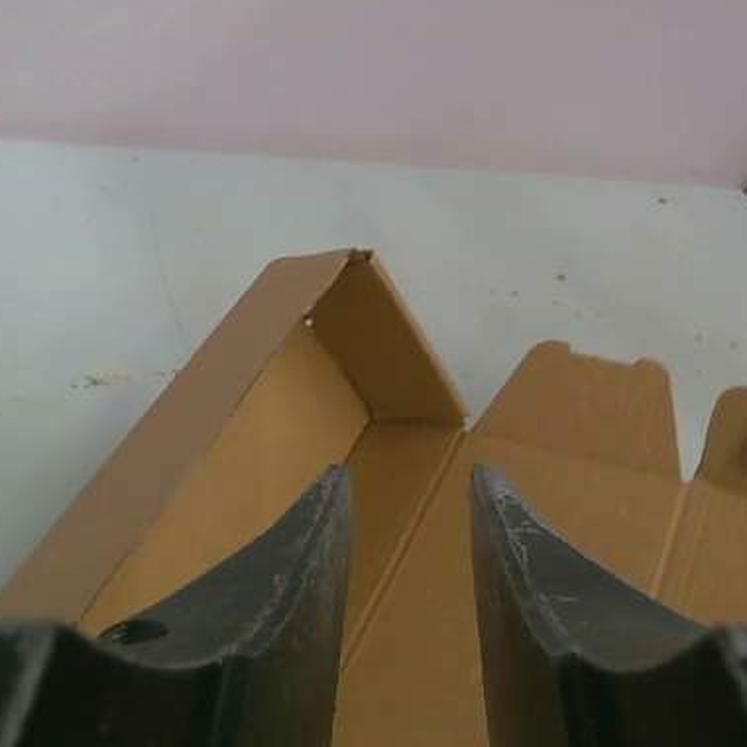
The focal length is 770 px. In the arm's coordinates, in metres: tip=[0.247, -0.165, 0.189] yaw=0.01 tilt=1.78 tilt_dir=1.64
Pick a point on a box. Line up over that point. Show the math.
Box: pixel (317, 374)
Spot straight below the gripper: below the picture
Offset right in the picture ~ -0.014 m
Offset up in the picture ~ 0.138 m
Picture right, in the arm's axes = (cos(yaw), sin(yaw)) = (cos(0.01), sin(0.01)) = (1.000, 0.010)
Picture up, in the arm's axes = (-sin(yaw), cos(yaw)) = (-0.010, 1.000)
Move = offset right * picture right + offset up * picture up = -0.014 * (1.000, 0.010) + 0.138 * (-0.010, 1.000) = (-0.015, 0.138) m
Goal = tip + move = (0.247, -0.165) + (-0.015, 0.138) = (0.232, -0.027) m
Distance to move = sqrt((-0.015)**2 + 0.138**2) = 0.139 m
Lined up already (within 0.02 m)? 0.139 >= 0.02, so no
